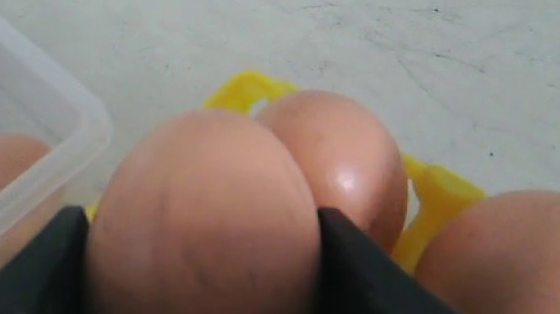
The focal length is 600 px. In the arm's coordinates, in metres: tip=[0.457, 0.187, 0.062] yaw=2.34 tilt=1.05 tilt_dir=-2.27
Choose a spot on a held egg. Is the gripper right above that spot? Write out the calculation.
Held egg: at (202, 249)
Going straight down, the gripper lands at: (201, 249)
Offset right in the image ≈ 0.005 m
Offset up in the image ≈ -0.013 m
Image right, in the arm's axes = (cos(yaw), sin(yaw)) = (cos(2.34), sin(2.34)) = (-0.696, 0.718)
Image up, in the arm's axes = (-sin(yaw), cos(yaw)) = (-0.718, -0.696)
Move = offset right × image right + offset up × image up = 0.005 × (-0.696, 0.718) + (-0.013) × (-0.718, -0.696) = (0.006, 0.013) m
Target = tip + move = (0.457, 0.187) + (0.006, 0.013) = (0.463, 0.200) m
Length of the move = √(0.006² + 0.013²) = 0.014 m
Lined up (within 0.02 m)? 0.014 < 0.02, so yes
